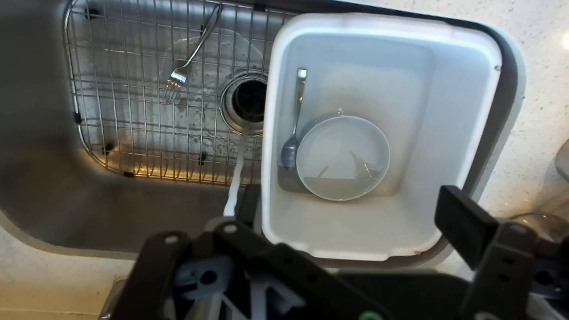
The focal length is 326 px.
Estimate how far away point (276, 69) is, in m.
0.422
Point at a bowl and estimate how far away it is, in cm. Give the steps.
Position in the image: (342, 157)
Endpoints: (301, 140), (384, 176)
Size in the image = sqrt((384 - 301)**2 + (176 - 140)**2) = 90 px
True size ~ 17.6 cm
Distance from the camera = focal length * true size / size in the image = 326 * 17.6 / 90 = 63.8 cm
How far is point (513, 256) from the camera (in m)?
0.094
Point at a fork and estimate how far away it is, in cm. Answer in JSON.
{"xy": [191, 58], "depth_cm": 58.5}
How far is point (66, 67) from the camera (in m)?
0.579
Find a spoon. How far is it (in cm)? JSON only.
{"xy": [296, 120], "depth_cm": 62.1}
